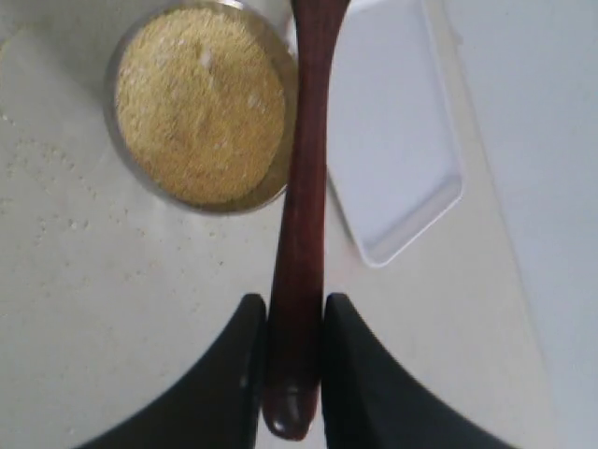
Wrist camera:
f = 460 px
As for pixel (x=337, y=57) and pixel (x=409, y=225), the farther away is pixel (x=409, y=225).
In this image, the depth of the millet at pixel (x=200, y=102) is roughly 30.4 centimeters.
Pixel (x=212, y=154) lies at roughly 30.8 centimeters from the camera.
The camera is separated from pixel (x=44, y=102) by 27.8 centimeters.
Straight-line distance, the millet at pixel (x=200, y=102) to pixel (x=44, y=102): 9.2 centimeters.
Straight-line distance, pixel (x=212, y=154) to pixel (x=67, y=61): 10.3 centimeters.
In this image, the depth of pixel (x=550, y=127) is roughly 51.3 centimeters.
